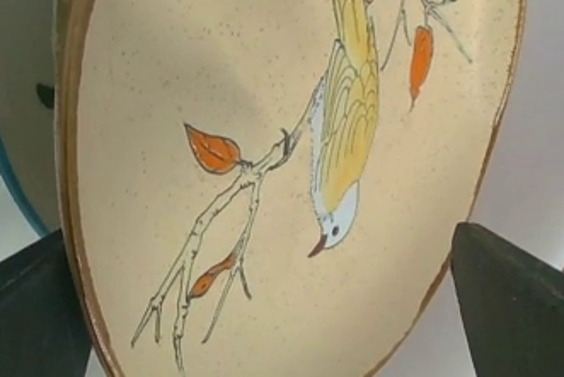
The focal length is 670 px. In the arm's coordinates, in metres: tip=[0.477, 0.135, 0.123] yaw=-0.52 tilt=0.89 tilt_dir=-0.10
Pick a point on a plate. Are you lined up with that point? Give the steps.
Plate: at (198, 79)
Going straight down, the gripper lands at: (237, 212)
Error right in the image ~ -0.007 m
Error up in the image ~ 0.036 m
Image right, in the arm's axes = (cos(yaw), sin(yaw)) = (cos(-0.52), sin(-0.52)) = (0.868, -0.497)
Image up, in the arm's axes = (-sin(yaw), cos(yaw)) = (0.497, 0.868)
Move = error right * image right + error up * image up = -0.007 * (0.868, -0.497) + 0.036 * (0.497, 0.868) = (0.012, 0.035) m
Goal = tip + move = (0.477, 0.135) + (0.012, 0.035) = (0.489, 0.170) m
Length of the move = sqrt(0.012**2 + 0.035**2) = 0.037 m
Lined up (within 0.02 m)? 0.037 >= 0.02, so no
